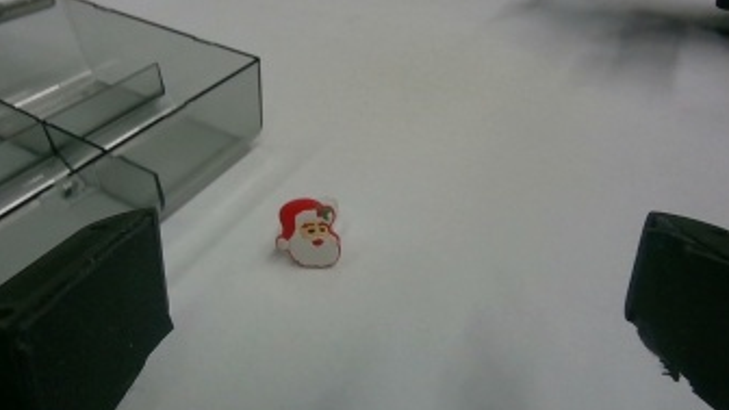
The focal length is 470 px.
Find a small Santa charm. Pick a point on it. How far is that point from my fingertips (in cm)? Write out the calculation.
Where the fingertips would meet: at (391, 239), depth ≈ 11.4 cm
Small Santa charm: at (309, 239), depth ≈ 16.6 cm
Ahead = object depth − fingertip depth = 16.6 − 11.4 = 5.2 cm
Right of the fingertips ≈ -2.5 cm
Down from the fingertips ≈ 0.3 cm
Straight-line distance = √(ahead² + right² + down²) = √(5.2² + (-2.5)² + 0.3²) = 5.8 cm
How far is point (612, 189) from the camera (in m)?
0.220
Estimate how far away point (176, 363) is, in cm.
14.3
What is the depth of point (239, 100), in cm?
19.1
